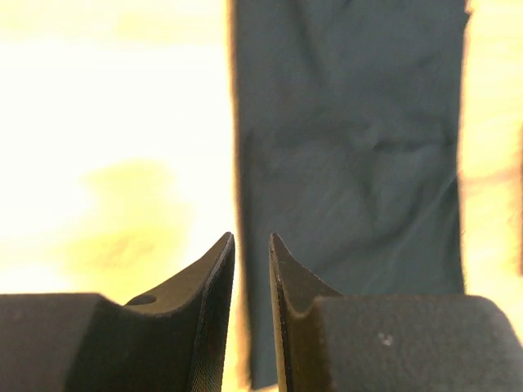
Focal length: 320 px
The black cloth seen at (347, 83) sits 18.7cm from the gripper's fingertips.
